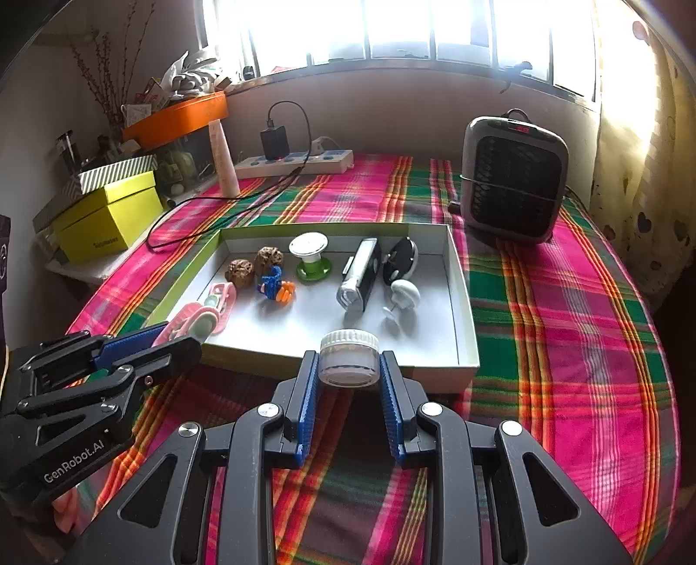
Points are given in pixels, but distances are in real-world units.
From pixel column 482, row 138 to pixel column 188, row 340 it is 292 millimetres.
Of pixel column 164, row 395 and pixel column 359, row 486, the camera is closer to pixel column 359, row 486.
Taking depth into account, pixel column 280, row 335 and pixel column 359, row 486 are 124 millimetres apart.
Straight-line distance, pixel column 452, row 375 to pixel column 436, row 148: 533 millimetres.
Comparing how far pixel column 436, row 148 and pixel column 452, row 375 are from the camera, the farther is pixel column 436, row 148.
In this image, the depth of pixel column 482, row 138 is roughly 207 millimetres.
